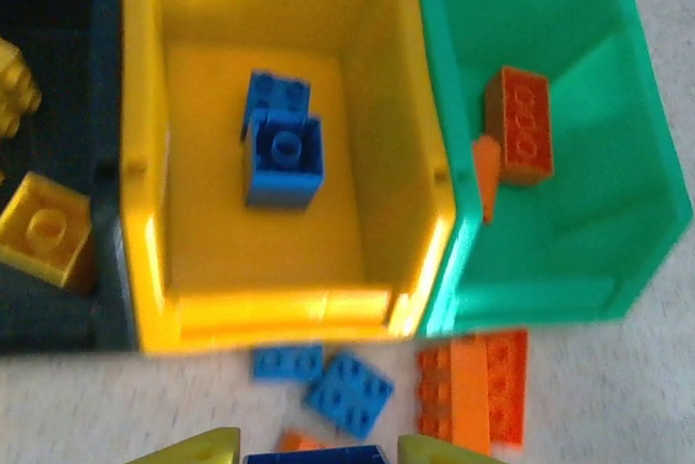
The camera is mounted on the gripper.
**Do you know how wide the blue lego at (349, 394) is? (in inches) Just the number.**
1.2

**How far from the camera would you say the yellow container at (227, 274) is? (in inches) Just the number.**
9.2

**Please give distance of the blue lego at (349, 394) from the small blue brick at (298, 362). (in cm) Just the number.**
2.8

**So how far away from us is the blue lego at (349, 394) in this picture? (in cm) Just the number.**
22.0

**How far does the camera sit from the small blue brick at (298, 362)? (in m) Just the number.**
0.217

